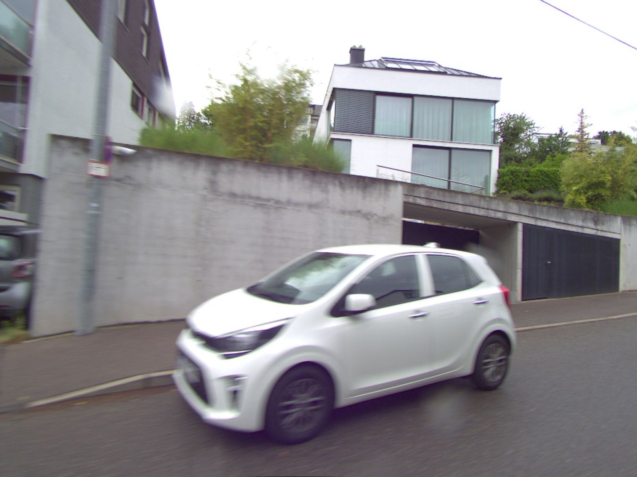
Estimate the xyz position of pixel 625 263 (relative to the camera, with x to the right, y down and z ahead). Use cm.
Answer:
(1127, 88, 1511)

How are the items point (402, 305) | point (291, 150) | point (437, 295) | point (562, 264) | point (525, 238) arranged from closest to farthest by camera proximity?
point (402, 305), point (437, 295), point (291, 150), point (525, 238), point (562, 264)

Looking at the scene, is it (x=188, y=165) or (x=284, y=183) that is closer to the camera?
(x=188, y=165)

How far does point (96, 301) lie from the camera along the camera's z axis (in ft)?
19.0

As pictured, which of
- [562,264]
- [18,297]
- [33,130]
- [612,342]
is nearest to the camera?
[18,297]

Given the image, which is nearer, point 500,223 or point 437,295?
point 437,295

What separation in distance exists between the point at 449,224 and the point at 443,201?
3.40 m

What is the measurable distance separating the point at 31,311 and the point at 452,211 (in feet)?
30.6

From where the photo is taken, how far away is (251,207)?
7.26 metres

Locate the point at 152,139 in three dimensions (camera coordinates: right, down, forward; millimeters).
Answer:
(-3174, -1812, 7324)

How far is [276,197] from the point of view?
7.61m

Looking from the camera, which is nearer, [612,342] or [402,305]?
[402,305]

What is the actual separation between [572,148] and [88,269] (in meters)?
19.9

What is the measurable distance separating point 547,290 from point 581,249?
91.6 inches

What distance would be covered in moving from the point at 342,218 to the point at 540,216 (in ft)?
24.8

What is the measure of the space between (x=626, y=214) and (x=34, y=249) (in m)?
20.0

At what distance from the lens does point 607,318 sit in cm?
931

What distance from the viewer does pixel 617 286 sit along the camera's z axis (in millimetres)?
14835

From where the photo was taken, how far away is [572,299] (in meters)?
12.3

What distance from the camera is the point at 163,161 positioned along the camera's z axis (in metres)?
6.37

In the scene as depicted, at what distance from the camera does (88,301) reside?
5.40m

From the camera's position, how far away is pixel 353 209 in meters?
8.71

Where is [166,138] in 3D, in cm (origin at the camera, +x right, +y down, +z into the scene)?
(-294, -185, 742)
